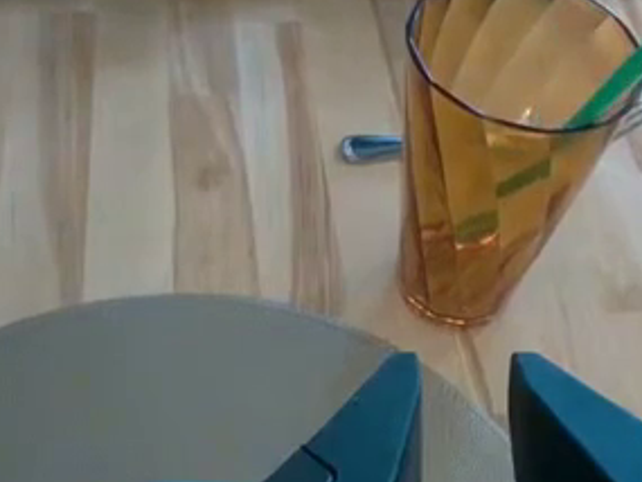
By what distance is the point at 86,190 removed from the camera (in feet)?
1.386

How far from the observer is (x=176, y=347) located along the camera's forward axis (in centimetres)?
36.4

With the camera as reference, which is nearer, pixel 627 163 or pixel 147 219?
pixel 147 219

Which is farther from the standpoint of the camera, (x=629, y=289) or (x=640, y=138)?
(x=640, y=138)

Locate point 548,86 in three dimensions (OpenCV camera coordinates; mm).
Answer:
(99, -67, 312)

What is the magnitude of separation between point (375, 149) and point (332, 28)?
12.0 cm

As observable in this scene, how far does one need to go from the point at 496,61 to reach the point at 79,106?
0.262 metres

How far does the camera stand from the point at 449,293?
0.348 m

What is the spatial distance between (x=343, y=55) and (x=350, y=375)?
0.236m

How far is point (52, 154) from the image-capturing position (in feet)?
1.437

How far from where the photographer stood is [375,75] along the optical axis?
48.9cm

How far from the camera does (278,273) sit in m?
0.392

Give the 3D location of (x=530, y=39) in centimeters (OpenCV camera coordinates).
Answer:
(9.0, -8.6, 30.9)

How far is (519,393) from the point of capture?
3.75 inches

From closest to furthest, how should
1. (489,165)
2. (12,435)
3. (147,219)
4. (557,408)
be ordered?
(557,408)
(489,165)
(12,435)
(147,219)

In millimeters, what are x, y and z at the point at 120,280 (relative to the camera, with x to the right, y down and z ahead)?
(-100, 20, 387)

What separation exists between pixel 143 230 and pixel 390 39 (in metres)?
0.221

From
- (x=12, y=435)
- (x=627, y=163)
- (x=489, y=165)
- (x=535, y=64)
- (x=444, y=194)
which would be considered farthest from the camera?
(x=627, y=163)

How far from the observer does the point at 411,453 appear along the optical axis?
0.249ft

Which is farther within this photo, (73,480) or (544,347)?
(544,347)

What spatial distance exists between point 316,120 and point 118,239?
14.0 cm

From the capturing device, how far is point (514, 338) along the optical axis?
0.371 m

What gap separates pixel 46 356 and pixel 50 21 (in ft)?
0.822
